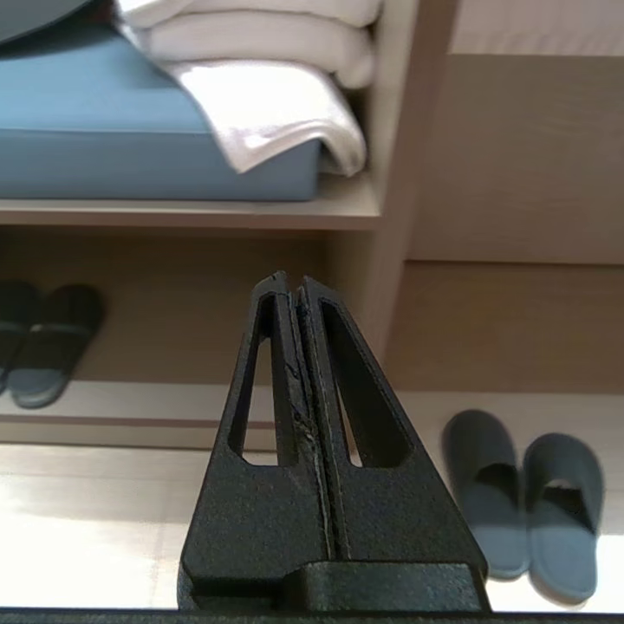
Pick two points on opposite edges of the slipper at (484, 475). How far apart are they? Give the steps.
Actual span ≈ 25.6 cm
Edge pixels: (468, 411), (511, 578)
Span in pixels = √((511 - 468)² + (578 - 411)²) = 172 px
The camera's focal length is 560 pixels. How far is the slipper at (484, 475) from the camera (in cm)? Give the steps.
Depth = focal length · actual span / span in pixels = 560 · 25.6 / 172 = 83.3 cm
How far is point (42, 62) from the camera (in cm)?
70.6
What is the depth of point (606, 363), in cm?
102.5
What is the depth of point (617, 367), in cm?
101.7
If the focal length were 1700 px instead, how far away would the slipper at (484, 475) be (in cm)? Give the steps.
Depth = focal length · actual span / span in pixels = 1700 · 25.6 / 172 = 253.0 cm
